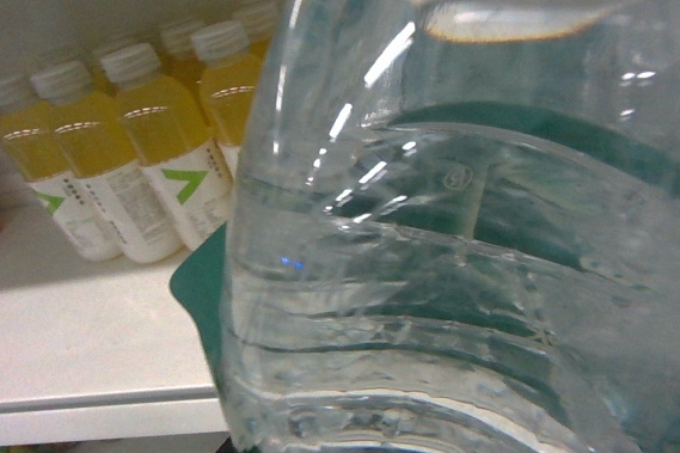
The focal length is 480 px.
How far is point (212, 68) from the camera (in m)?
0.356
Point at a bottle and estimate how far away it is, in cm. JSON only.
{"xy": [90, 136], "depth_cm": 38.3}
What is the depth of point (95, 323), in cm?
40.2
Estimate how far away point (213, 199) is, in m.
0.402
